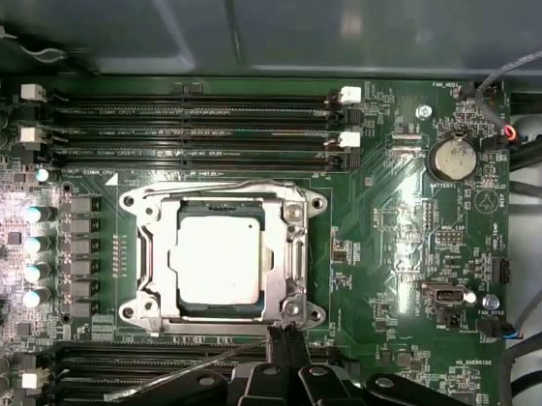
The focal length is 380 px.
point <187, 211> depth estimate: 7.4 in.
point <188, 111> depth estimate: 7.5 in.
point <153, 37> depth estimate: 6.2 in.
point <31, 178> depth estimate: 7.5 in.
